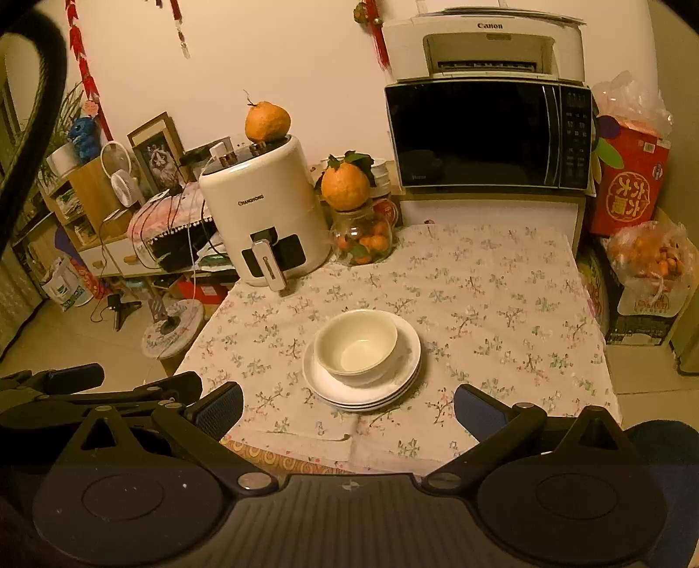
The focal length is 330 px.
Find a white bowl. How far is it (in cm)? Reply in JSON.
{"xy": [358, 340], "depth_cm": 49.4}
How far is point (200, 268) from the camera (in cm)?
112.9
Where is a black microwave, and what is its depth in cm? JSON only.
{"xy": [491, 133], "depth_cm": 55.4}
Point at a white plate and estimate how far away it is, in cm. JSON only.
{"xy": [331, 389], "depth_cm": 45.6}
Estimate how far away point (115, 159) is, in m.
1.15
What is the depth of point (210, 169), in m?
0.61
